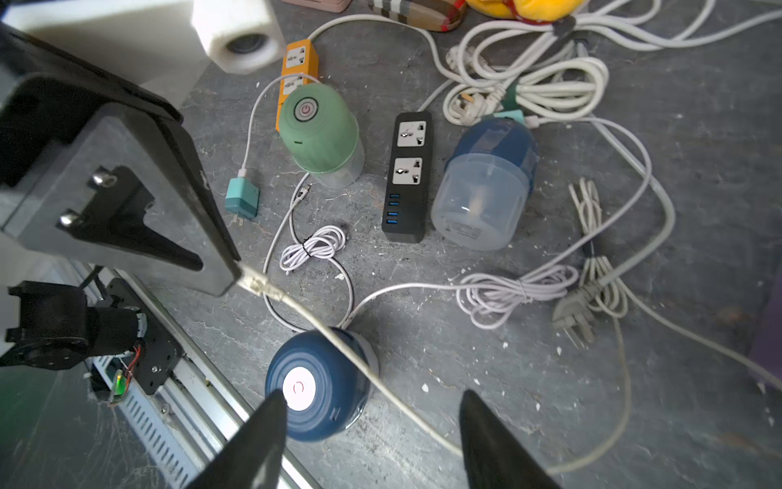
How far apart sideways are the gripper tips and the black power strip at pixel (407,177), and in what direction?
3.5 cm right.
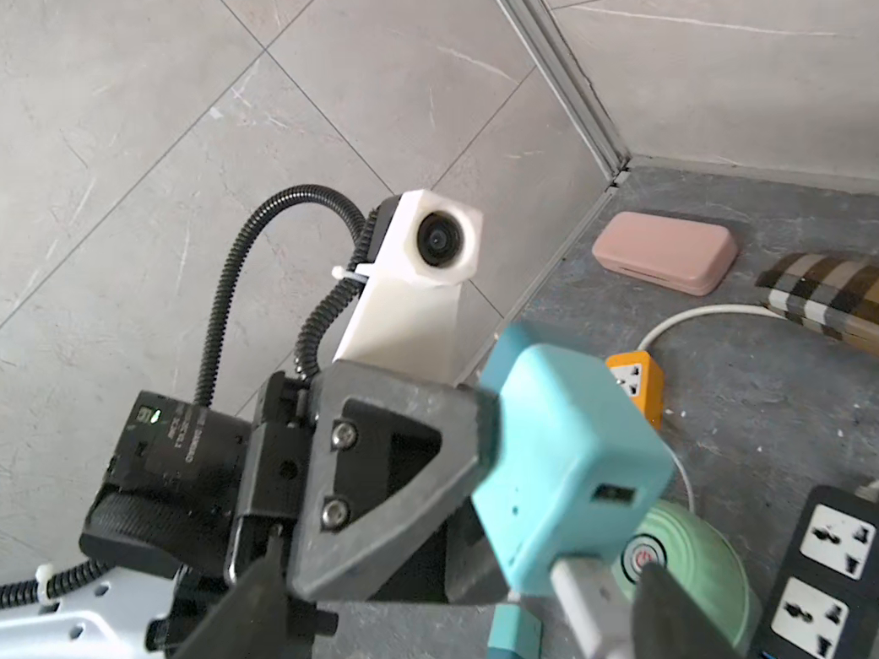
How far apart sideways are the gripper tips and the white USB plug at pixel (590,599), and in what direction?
2.4 cm right.
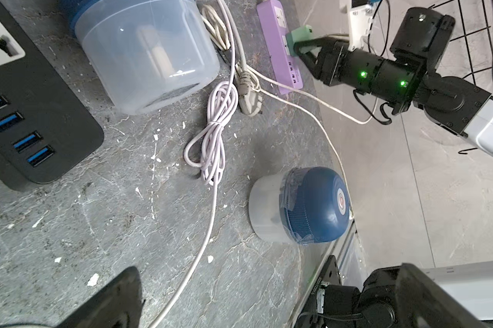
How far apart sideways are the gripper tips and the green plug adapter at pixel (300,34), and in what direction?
5.3 cm right.
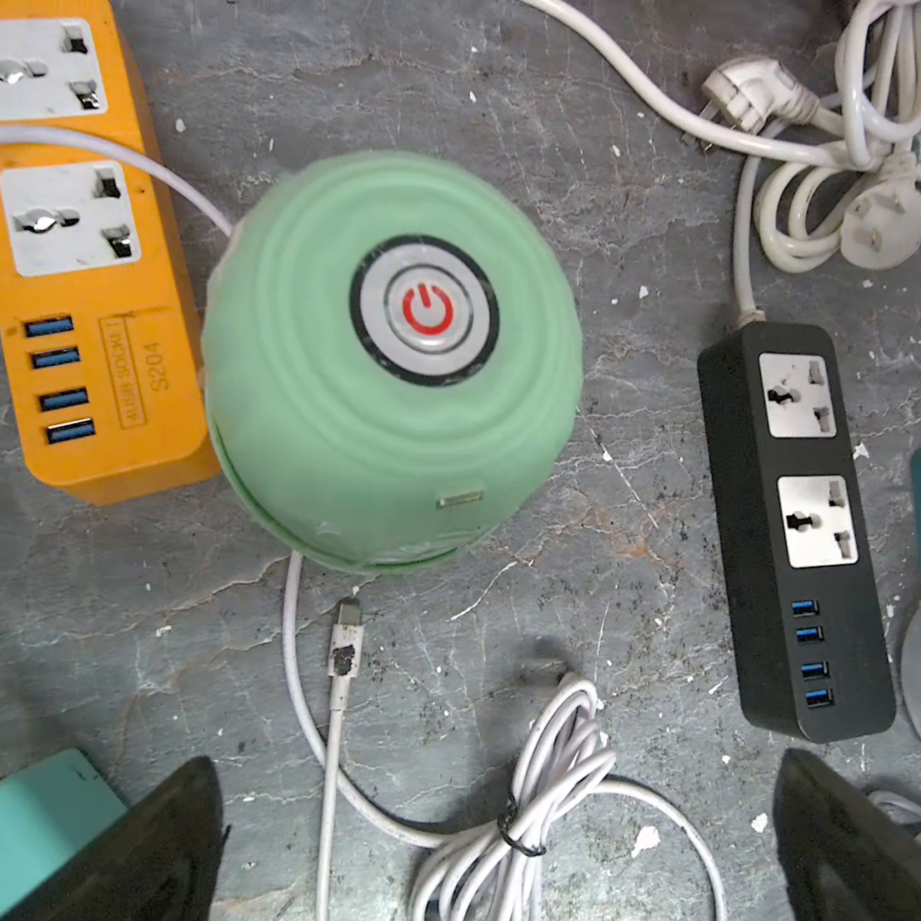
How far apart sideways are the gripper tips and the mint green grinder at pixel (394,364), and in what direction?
2.0 cm left.
